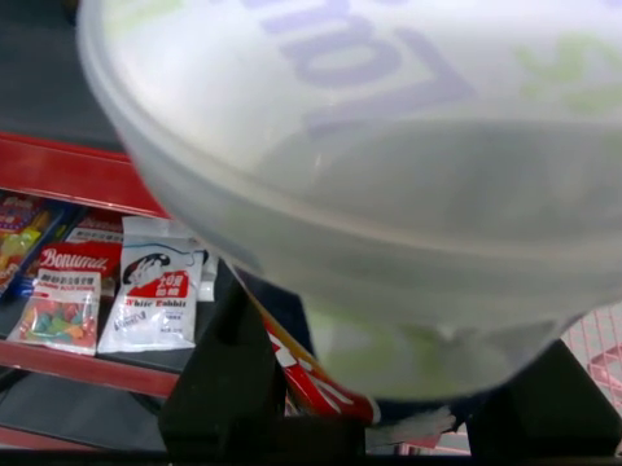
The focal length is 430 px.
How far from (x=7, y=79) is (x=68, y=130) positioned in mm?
91

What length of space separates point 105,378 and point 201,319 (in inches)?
6.19

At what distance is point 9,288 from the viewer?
2.152 feet

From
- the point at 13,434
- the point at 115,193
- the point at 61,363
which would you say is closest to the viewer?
the point at 115,193

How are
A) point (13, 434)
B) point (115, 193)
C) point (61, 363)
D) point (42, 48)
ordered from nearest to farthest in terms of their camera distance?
point (115, 193) → point (42, 48) → point (61, 363) → point (13, 434)

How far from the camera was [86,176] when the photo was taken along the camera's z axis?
11.37 inches

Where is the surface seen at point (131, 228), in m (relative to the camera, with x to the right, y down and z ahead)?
(-0.286, -0.007, 0.687)

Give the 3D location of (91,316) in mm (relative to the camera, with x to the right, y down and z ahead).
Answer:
(-320, 122, 630)

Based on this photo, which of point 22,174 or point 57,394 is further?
point 57,394

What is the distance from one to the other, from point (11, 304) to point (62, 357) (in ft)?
0.393

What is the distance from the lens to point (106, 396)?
3.137ft

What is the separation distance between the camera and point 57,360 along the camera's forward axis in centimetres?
62.4

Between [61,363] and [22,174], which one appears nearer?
[22,174]

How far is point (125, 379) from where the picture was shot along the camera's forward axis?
2.046 feet

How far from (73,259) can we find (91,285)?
0.194 ft

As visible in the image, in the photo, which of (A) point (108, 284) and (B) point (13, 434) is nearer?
(A) point (108, 284)

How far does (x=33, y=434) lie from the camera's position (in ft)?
3.014

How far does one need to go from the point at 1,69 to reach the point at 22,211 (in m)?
0.464

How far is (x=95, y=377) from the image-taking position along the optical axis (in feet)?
2.070

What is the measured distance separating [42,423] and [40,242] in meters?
0.477

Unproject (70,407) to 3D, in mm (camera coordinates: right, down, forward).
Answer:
(-526, 382, 946)

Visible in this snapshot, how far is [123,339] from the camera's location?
0.620 metres

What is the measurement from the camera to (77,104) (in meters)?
0.311
